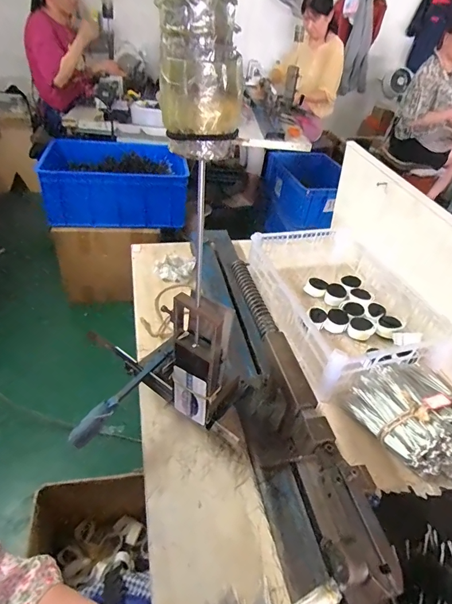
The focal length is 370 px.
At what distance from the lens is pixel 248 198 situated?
2.615m

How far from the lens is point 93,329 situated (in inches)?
65.34

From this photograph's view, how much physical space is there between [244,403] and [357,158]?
0.673m

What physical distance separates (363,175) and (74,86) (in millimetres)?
1439

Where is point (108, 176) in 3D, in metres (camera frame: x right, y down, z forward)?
(-0.495, -0.527, 1.539)

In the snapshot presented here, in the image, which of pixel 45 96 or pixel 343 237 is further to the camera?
pixel 45 96

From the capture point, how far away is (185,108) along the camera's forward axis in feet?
0.903

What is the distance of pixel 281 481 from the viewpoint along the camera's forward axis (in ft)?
1.667

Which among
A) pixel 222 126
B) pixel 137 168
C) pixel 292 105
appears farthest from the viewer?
pixel 292 105

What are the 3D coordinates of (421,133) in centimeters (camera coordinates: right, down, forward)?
(110.1, -94.6, 205.7)

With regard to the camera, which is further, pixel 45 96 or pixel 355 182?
pixel 45 96

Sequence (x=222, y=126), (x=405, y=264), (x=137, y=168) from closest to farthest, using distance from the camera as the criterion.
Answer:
(x=222, y=126) < (x=405, y=264) < (x=137, y=168)

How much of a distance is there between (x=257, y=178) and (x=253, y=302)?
2.099 m

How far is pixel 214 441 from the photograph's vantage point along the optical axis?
0.588 metres

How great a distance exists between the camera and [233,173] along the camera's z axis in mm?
2492

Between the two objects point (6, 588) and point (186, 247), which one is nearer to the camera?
point (6, 588)

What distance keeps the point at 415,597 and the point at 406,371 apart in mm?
339

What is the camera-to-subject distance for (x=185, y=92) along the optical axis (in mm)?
265

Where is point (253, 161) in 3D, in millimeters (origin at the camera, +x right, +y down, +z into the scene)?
(185, -935, 2440)

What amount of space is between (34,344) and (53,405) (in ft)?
0.904

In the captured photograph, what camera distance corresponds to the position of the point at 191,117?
0.279m

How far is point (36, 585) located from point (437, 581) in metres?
0.428

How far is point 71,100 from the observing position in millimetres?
1718
